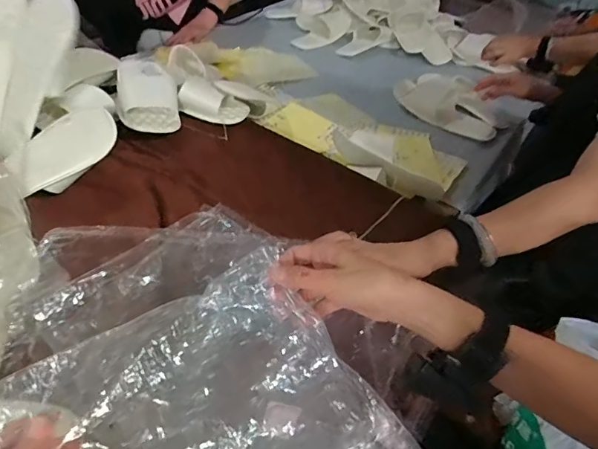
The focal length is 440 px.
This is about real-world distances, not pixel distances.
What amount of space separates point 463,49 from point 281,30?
1.952 feet

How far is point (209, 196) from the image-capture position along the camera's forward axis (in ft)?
2.315

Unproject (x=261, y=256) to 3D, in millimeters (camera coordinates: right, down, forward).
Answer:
(-37, 32, 432)

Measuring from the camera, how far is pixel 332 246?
1.399ft

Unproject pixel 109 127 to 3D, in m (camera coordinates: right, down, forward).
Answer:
(-0.285, -0.146, 0.666)

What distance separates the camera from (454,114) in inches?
43.85

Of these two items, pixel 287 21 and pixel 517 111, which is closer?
pixel 517 111

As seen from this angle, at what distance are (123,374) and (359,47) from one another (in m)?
1.301

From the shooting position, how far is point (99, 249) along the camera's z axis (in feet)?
1.736

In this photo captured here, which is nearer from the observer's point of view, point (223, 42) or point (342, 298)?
point (342, 298)

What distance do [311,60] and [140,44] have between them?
22.78 inches

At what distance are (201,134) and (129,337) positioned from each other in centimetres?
49.3

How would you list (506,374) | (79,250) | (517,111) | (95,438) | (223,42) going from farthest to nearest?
(223,42), (517,111), (79,250), (506,374), (95,438)

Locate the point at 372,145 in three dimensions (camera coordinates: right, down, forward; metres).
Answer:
(0.140, -0.150, 0.840)

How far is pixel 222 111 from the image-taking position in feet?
2.828

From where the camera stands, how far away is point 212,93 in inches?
32.32

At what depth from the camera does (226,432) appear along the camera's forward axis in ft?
1.212

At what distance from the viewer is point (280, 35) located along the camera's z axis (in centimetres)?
144.8

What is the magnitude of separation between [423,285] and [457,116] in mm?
847

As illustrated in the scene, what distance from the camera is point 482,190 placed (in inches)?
41.86

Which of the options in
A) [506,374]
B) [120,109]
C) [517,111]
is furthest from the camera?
[517,111]

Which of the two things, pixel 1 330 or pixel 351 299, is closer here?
pixel 351 299

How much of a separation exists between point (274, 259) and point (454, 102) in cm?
89.0
